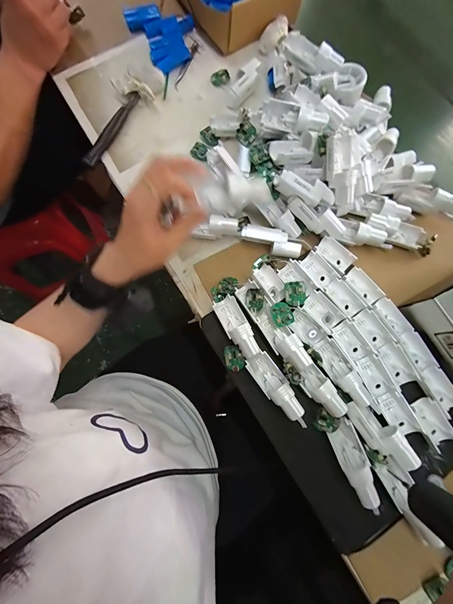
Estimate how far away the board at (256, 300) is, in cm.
36.2
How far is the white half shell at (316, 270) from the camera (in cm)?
37.8
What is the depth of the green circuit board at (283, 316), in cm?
35.5
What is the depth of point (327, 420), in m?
0.325
